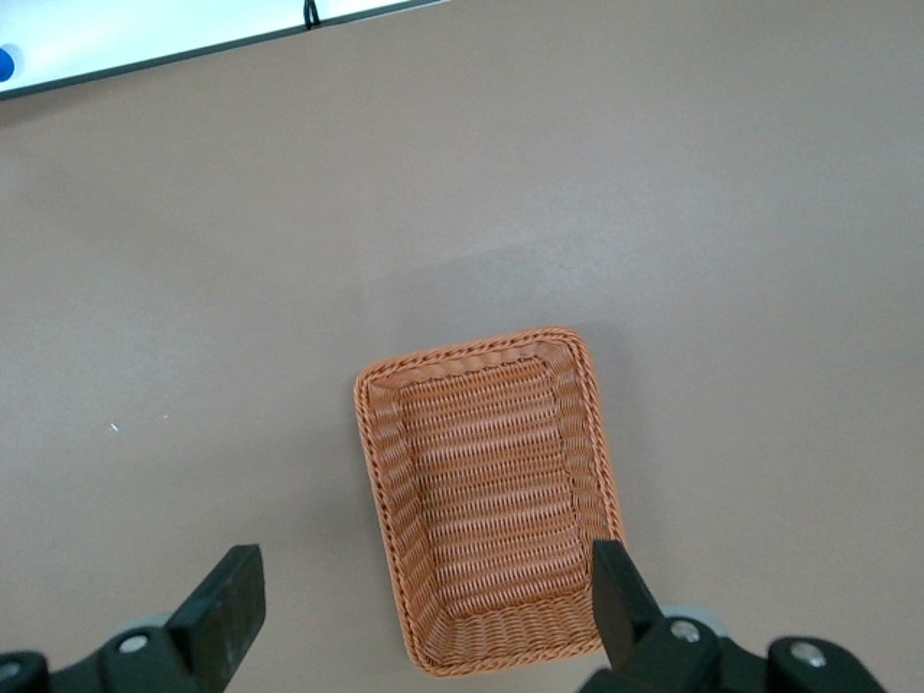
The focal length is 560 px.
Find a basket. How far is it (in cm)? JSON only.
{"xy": [482, 432], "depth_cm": 62.6}
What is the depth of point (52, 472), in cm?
65.3
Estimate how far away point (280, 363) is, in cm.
63.6
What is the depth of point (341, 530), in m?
0.640
